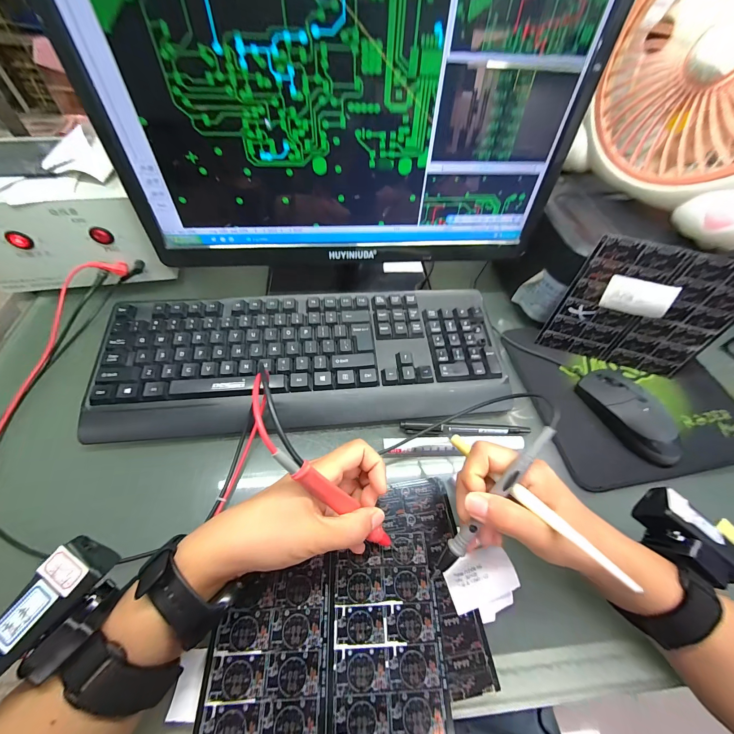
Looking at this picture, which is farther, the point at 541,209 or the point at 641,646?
the point at 541,209

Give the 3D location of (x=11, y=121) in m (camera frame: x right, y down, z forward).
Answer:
(-0.432, -0.299, 0.376)

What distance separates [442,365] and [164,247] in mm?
338

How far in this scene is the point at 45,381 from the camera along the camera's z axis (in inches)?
13.27

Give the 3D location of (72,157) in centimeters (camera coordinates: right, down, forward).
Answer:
(-32.3, -23.0, 33.9)

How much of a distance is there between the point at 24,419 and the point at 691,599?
0.58 m

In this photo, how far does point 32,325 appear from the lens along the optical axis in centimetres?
38.8

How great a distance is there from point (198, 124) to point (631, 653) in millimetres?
568

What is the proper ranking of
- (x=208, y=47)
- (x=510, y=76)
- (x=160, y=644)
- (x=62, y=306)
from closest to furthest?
(x=160, y=644)
(x=208, y=47)
(x=510, y=76)
(x=62, y=306)

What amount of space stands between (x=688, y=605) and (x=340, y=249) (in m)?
0.42

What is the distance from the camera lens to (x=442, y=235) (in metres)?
0.37

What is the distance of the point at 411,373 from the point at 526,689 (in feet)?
0.87

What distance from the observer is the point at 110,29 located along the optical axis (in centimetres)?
22.8

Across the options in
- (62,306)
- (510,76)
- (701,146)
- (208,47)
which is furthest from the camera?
(62,306)

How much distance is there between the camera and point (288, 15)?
0.755 ft

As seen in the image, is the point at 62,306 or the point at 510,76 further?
the point at 62,306

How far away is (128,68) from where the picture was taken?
247 millimetres

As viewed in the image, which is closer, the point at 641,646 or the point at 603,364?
the point at 641,646

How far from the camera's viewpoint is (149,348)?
0.33 m

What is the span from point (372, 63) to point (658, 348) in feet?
1.41

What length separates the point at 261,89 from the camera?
25.9 cm

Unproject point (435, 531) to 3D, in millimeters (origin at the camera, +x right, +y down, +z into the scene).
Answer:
(60, 143, 269)

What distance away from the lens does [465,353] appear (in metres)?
0.35
